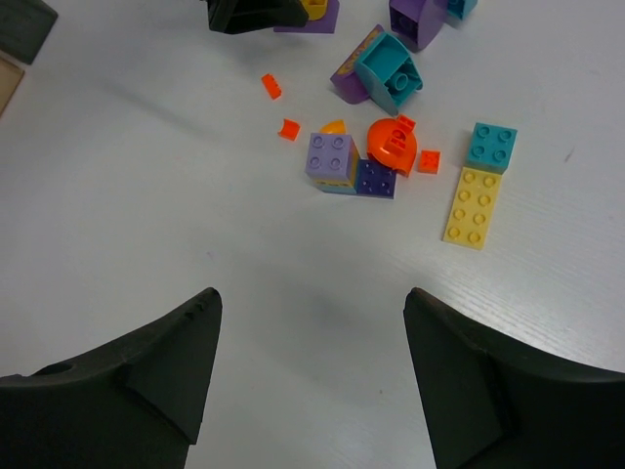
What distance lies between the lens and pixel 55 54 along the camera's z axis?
0.46 metres

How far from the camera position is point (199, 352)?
0.392 feet

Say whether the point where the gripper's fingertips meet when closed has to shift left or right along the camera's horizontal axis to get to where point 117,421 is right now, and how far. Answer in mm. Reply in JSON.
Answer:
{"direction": "left", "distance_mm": 35}

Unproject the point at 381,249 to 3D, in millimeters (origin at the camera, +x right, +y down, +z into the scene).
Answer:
(56, 11, 335)

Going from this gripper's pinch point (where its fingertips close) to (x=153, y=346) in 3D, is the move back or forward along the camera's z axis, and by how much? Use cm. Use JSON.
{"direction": "back", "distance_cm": 6.0}

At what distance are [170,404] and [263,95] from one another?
13.43 inches

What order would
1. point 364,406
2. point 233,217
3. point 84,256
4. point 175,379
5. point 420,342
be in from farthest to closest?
point 84,256
point 233,217
point 364,406
point 420,342
point 175,379

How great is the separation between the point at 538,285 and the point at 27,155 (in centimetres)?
55.6

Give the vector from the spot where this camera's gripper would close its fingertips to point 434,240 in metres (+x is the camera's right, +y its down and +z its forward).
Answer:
(0.101, -0.020, 0.177)

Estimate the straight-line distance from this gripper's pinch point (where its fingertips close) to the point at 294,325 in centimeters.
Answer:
20.6

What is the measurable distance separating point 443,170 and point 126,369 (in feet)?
1.00

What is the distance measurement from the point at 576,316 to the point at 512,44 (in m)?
0.23

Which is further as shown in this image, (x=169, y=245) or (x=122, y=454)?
(x=169, y=245)

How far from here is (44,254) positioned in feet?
1.40

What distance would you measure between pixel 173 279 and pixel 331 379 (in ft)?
0.60

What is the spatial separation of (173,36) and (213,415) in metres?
0.40

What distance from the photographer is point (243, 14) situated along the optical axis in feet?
0.98

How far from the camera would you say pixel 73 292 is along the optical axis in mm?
409

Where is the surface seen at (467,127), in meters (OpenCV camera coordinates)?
(0.130, -0.095, 0.330)

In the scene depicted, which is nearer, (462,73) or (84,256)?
(462,73)

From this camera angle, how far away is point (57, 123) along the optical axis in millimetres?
445

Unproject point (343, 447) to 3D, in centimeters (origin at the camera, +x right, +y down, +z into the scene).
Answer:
(2.2, 17.8, 32.3)

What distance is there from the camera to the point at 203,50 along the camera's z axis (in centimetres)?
40.7

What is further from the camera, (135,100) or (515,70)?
(135,100)

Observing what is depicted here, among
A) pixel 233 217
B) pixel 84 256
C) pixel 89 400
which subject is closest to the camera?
pixel 89 400

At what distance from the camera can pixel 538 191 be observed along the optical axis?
310 millimetres

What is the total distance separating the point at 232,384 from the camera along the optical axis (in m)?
0.35
